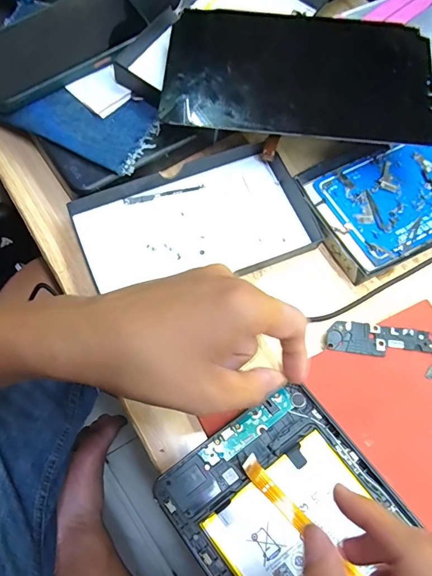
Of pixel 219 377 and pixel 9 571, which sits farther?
pixel 9 571

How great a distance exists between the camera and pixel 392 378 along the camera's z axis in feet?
0.90

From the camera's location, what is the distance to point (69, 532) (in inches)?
16.05

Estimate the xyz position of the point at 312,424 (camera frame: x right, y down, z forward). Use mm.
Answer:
(64, 92, 249)

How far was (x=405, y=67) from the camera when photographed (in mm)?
346

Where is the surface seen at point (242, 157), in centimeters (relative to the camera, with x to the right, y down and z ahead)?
(2.0, -10.5, 34.8)

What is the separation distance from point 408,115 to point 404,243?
3.57 inches

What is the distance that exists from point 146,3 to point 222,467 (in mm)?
416

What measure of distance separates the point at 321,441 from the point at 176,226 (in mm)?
194

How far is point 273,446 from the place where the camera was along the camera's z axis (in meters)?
0.24

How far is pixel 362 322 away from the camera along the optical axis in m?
0.29

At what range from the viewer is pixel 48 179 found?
325mm

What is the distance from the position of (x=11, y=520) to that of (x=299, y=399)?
0.33 metres

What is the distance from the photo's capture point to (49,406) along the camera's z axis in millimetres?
395

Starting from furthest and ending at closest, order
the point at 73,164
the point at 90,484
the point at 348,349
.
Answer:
the point at 90,484 → the point at 73,164 → the point at 348,349

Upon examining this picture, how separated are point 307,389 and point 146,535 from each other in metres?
0.79

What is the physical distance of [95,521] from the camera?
430 mm

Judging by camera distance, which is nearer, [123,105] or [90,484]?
[123,105]

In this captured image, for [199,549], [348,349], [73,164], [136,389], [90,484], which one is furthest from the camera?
[90,484]

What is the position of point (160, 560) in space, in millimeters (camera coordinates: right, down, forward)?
(-126, 630, 780)

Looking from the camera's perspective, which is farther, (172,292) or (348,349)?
(348,349)

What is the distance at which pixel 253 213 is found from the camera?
32.3 cm

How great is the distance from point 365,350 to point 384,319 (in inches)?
1.24
